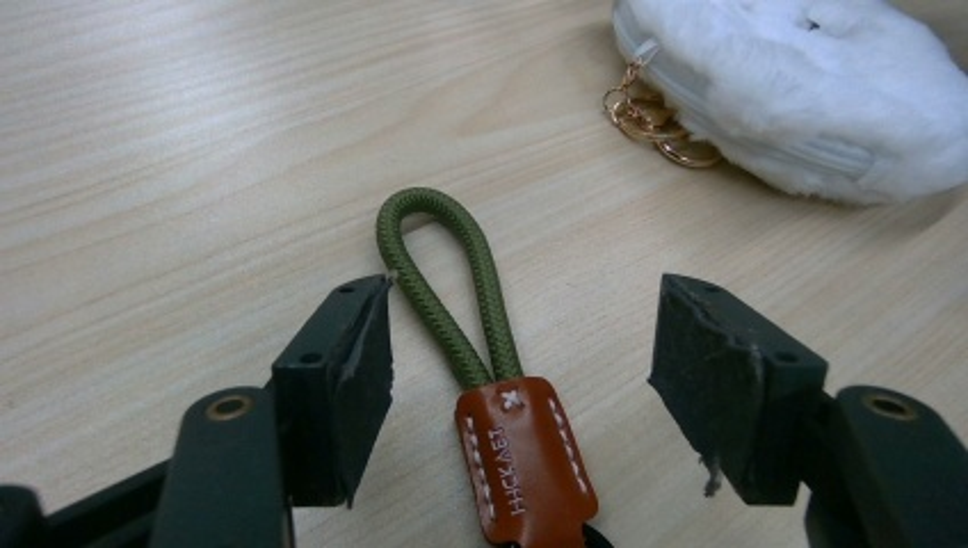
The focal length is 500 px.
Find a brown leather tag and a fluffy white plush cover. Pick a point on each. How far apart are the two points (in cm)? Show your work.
Brown leather tag: pixel (528, 478), depth ≈ 10.4 cm
Fluffy white plush cover: pixel (818, 85), depth ≈ 14.7 cm
Offset in the image plane ≈ 13.5 cm
Depth offset = 14.7 - 10.4 = 4.3 cm
Total distance = √(offset in the image plane² + depth offset²) = √(13.5² + 4.3²) = 14.2 cm
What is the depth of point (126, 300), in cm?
12.8
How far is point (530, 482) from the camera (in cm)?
10.4
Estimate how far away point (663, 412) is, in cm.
12.7
